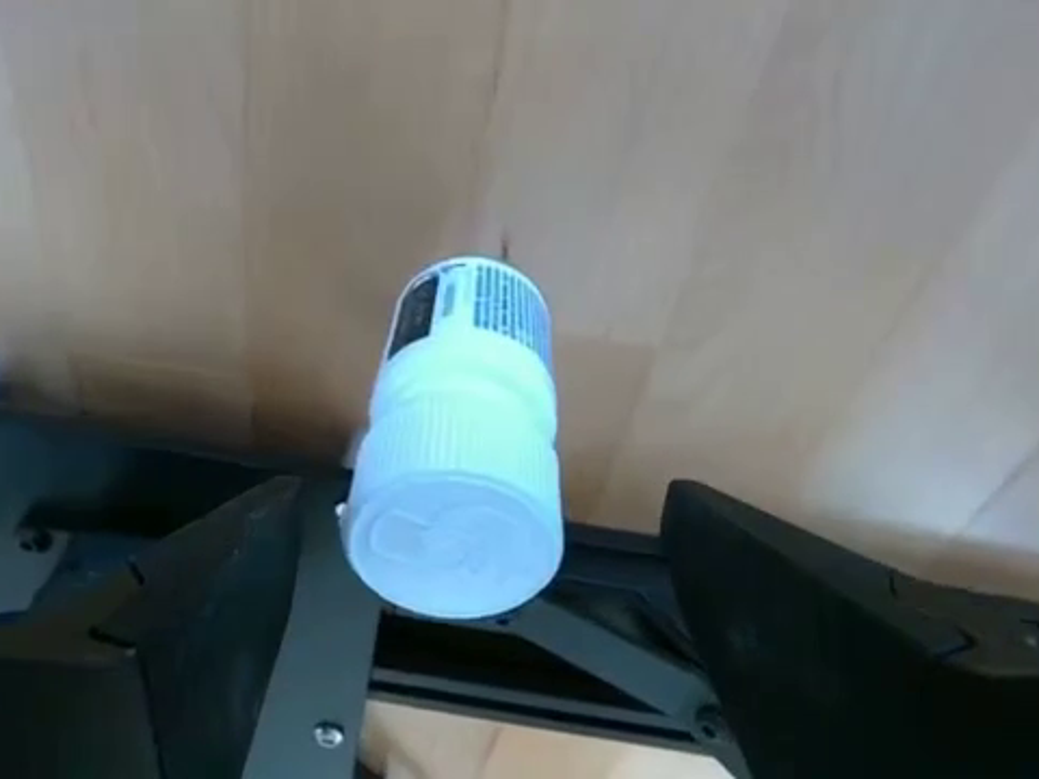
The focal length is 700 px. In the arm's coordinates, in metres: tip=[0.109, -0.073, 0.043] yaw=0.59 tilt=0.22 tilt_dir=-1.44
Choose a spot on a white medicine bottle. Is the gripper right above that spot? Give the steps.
White medicine bottle: pixel (459, 440)
Going straight down, the gripper lands at: (484, 517)
Error right in the image ~ -0.004 m
Error up in the image ~ 0.019 m
Image right, in the arm's axes = (cos(yaw), sin(yaw)) = (cos(0.59), sin(0.59)) = (0.831, 0.556)
Image up, in the arm's axes = (-sin(yaw), cos(yaw)) = (-0.556, 0.831)
Move = error right * image right + error up * image up = -0.004 * (0.831, 0.556) + 0.019 * (-0.556, 0.831) = (-0.014, 0.014) m
Target = tip + move = (0.109, -0.073) + (-0.014, 0.014) = (0.095, -0.059) m
Length of the move = sqrt((-0.014)**2 + 0.014**2) = 0.01980 m
Lined up (within 0.02 m)? 0.01980 < 0.02, so yes
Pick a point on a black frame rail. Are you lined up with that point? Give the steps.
Black frame rail: pixel (46, 468)
Going straight down, the gripper lands at: (484, 517)
Error right in the image ~ -0.091 m
Error up in the image ~ -0.016 m, after correcting for the viewing angle (in raw pixels, the point is above the landing spot)
Image right, in the arm's axes = (cos(yaw), sin(yaw)) = (cos(0.59), sin(0.59)) = (0.831, 0.556)
Image up, in the arm's axes = (-sin(yaw), cos(yaw)) = (-0.556, 0.831)
Move = error right * image right + error up * image up = -0.091 * (0.831, 0.556) + (-0.016) * (-0.556, 0.831) = (-0.067, -0.064) m
Target = tip + move = (0.109, -0.073) + (-0.067, -0.064) = (0.042, -0.137) m
Length of the move = sqrt((-0.067)**2 + (-0.064)**2) = 0.093 m
Lined up (within 0.02 m)? 0.093 >= 0.02, so no
